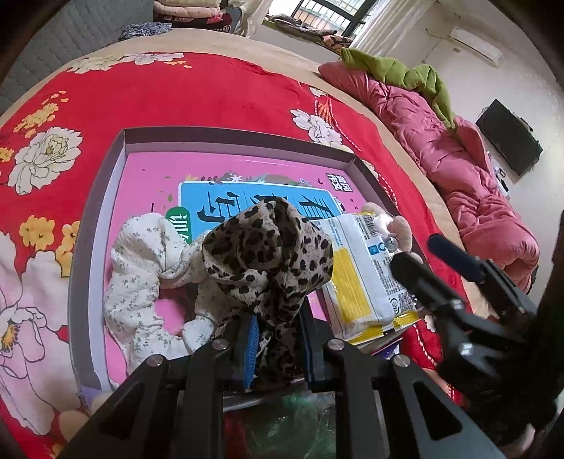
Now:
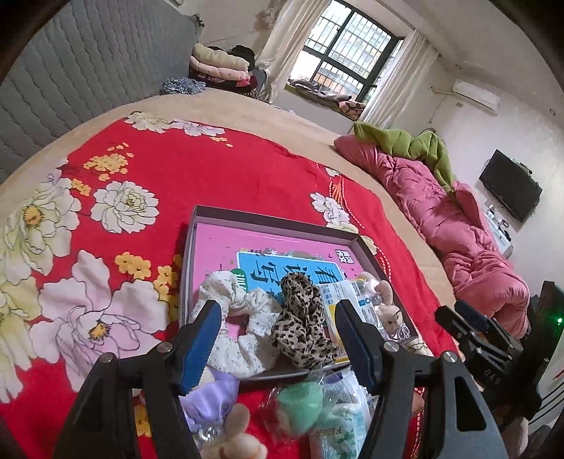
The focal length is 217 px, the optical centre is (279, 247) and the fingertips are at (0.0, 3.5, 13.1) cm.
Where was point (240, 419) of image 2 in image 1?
out of view
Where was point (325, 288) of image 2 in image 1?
[318, 227]
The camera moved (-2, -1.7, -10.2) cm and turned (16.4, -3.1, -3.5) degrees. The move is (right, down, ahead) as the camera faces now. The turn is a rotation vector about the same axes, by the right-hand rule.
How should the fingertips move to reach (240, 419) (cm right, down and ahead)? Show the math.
In image 1: out of view, so can't triangulate
Estimated depth ≈ 11.7 cm
Right of the camera ≈ -2.8 cm
Down from the camera ≈ 12.3 cm
Offset = (right, down, depth) − fingertips = (-2.8, 12.3, 11.7) − (0.0, 3.5, 13.1) = (-2.8, 8.8, -1.4) cm
Between the fingers? no
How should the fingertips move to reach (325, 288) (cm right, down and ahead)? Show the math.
In image 1: (318, 227)
Lens distortion: small
With the camera's turn undone = (318, 227) rotated by (-16.4, 3.1, 3.5) degrees = (330, 293)
Disparity in x = 330 − 325 = 5 px, too small to triangulate
Estimated depth ≈ 27.9 cm
Right of the camera ≈ 6.1 cm
Down from the camera ≈ 5.5 cm
Offset = (right, down, depth) − fingertips = (6.1, 5.5, 27.9) − (0.0, 3.5, 13.1) = (6.1, 2.0, 14.8) cm
Between the fingers? no
